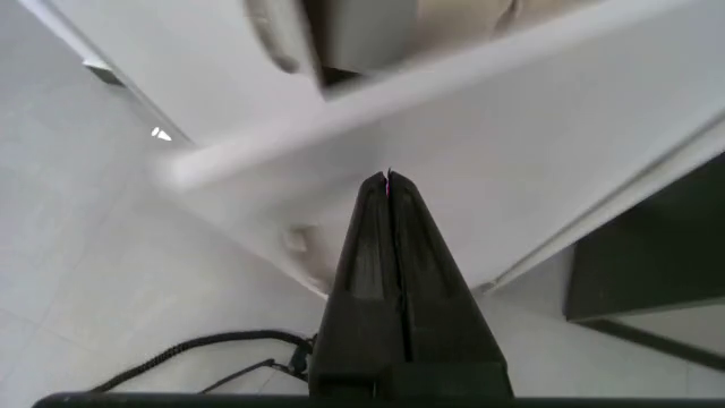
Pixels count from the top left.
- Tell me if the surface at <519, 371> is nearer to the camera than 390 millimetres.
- no
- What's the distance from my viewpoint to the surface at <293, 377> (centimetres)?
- 73 centimetres
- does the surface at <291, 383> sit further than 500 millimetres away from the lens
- yes
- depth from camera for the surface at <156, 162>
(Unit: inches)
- 39 inches
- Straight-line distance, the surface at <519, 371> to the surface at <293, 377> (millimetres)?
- 446 millimetres
